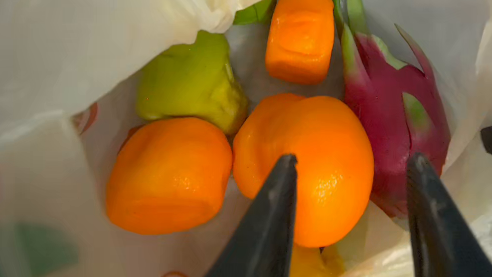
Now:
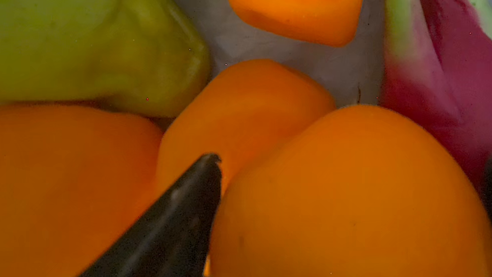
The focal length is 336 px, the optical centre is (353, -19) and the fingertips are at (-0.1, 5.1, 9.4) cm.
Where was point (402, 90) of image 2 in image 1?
[350, 92]
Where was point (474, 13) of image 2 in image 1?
[382, 55]
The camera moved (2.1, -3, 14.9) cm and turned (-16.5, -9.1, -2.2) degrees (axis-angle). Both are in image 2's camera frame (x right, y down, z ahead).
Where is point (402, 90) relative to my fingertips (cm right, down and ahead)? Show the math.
Match in image 1: (350, 92)
Lens distortion: small, but non-square pixels can throw off triangulation
Depth by eye ≈ 10.9 cm
Right of the camera ≈ 1.6 cm
Down from the camera ≈ 3.3 cm
Offset = (right, down, depth) − fingertips = (1.6, 3.3, 10.9) − (-0.1, 5.1, 9.4) = (1.7, -1.8, 1.5) cm
Would the fingertips close on that exact spot? no
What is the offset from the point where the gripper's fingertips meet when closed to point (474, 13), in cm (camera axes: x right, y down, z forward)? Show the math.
Match in image 1: (382, 55)
Lens distortion: small, but non-square pixels can throw off triangulation
Depth by eye ≈ 11.5 cm
Right of the camera = (x − centre x) × depth ÷ focal length = (474 − 353) × 11.5 ÷ 336 = 4.1 cm
Down from the camera = (y − centre y) × depth ÷ focal length = (13 − (-19)) × 11.5 ÷ 336 = 1.1 cm
Offset = (right, down, depth) − fingertips = (4.1, 1.1, 11.5) − (-0.1, 5.1, 9.4) = (4.2, -4.0, 2.1) cm
Would the fingertips close on that exact spot? no
